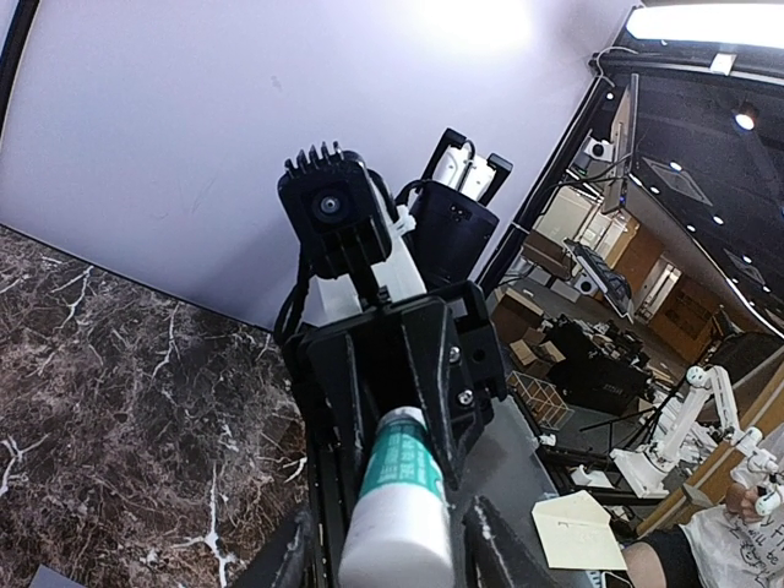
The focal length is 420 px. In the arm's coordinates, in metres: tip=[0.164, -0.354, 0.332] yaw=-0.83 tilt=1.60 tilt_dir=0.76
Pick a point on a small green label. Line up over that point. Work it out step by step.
Small green label: at (401, 459)
Where the gripper would land: (391, 518)
Offset right in the image ≈ 0.001 m
Offset up in the image ≈ 0.019 m
Image right, in the arm's axes = (cos(yaw), sin(yaw)) = (cos(-0.83), sin(-0.83)) = (0.675, -0.738)
Image up, in the arm's axes = (-sin(yaw), cos(yaw)) = (0.738, 0.675)
Move = offset right · image right + offset up · image up = 0.001 · (0.675, -0.738) + 0.019 · (0.738, 0.675) = (0.015, 0.012) m
Target = tip + move = (0.164, -0.354) + (0.015, 0.012) = (0.179, -0.342) m
Distance to move = √(0.015² + 0.012²) = 0.019 m
Already lined up (within 0.02 m)? 0.019 < 0.02, so yes
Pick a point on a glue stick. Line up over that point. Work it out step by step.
Glue stick: at (398, 548)
Where the gripper would land: (391, 518)
Offset right in the image ≈ -0.004 m
Offset up in the image ≈ -0.016 m
Image right, in the arm's axes = (cos(yaw), sin(yaw)) = (cos(-0.83), sin(-0.83)) = (0.675, -0.738)
Image up, in the arm's axes = (-sin(yaw), cos(yaw)) = (0.738, 0.675)
Move = offset right · image right + offset up · image up = -0.004 · (0.675, -0.738) + (-0.016) · (0.738, 0.675) = (-0.015, -0.008) m
Target = tip + move = (0.164, -0.354) + (-0.015, -0.008) = (0.149, -0.362) m
Distance to move = √((-0.015)² + (-0.008)²) = 0.017 m
Already lined up (within 0.02 m)? 0.017 < 0.02, so yes
